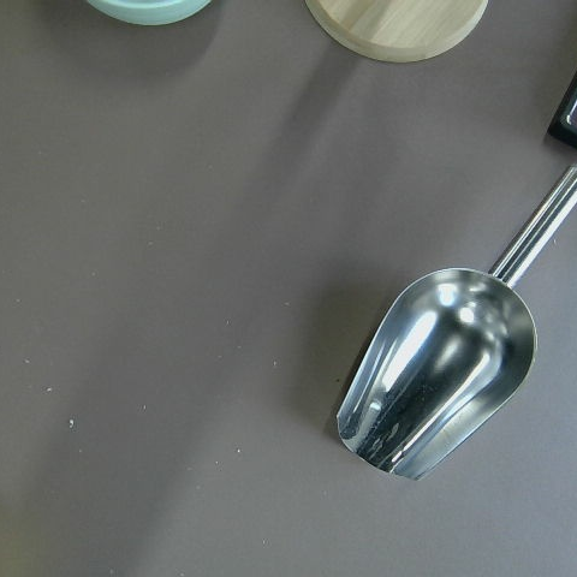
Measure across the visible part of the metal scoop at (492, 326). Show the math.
Actual size: about 8.5 cm
Edges: (427, 275), (533, 358)
Size in the image = sqrt((533 - 427)^2 + (358 - 275)^2) = 135 px
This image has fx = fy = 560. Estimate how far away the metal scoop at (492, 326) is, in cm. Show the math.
Distance from the camera = focal length * actual size / size in the image = 560 * 8.5 / 135 = 35.3 cm
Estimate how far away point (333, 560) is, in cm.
37.2
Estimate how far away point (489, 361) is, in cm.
37.0
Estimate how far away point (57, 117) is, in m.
0.40
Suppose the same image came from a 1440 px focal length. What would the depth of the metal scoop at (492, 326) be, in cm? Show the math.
Distance from the camera = focal length * actual size / size in the image = 1440 * 8.5 / 135 = 90.7 cm
